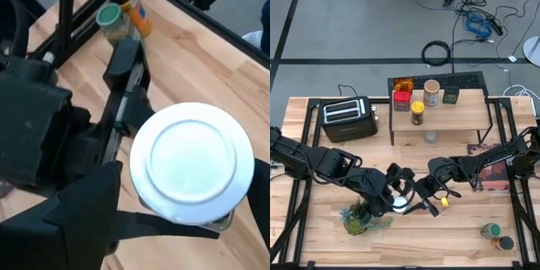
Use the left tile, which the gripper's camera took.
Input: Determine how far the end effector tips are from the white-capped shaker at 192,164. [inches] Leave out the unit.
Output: 0.8
